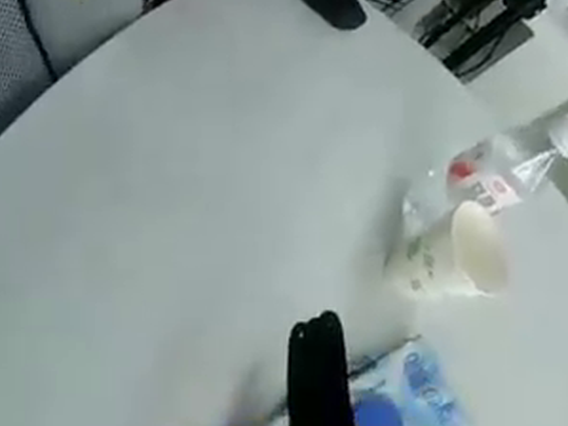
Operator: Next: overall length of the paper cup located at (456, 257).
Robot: 8.6 cm
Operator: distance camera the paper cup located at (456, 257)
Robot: 27.3 cm
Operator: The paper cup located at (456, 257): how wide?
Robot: 6.0 cm
